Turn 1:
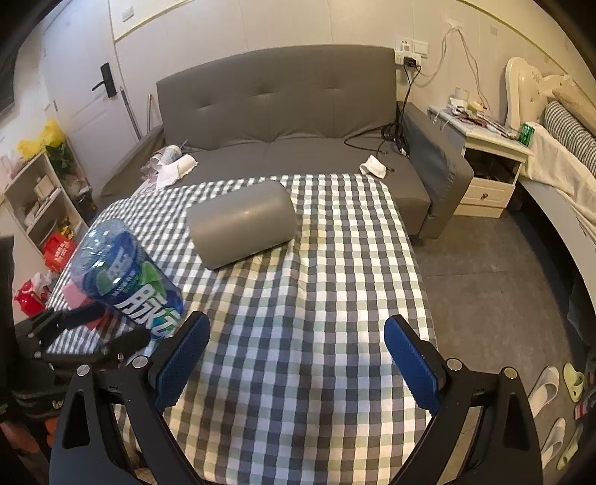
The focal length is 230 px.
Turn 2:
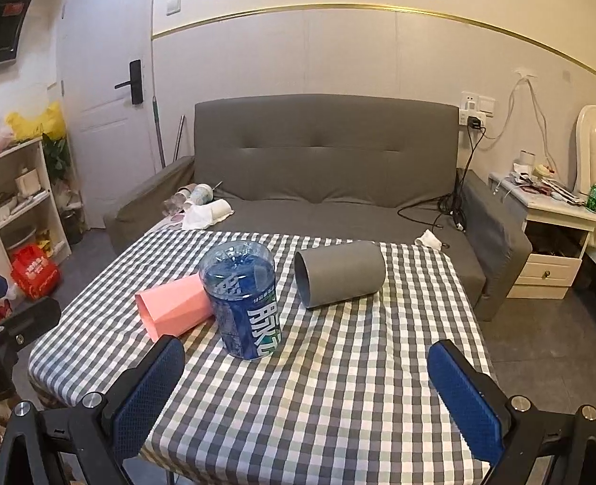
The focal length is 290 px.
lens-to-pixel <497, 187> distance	105.6 centimeters
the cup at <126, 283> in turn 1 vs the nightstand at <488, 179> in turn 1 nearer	the cup
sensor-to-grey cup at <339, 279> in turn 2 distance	32.9 centimeters
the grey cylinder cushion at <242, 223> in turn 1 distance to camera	20.7 centimeters
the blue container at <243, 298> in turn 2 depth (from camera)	24.5 centimeters
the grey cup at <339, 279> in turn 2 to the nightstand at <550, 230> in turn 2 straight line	127.4 centimeters
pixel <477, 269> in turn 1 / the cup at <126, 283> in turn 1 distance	109.0 centimeters
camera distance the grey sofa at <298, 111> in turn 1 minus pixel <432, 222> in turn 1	20.0 centimeters
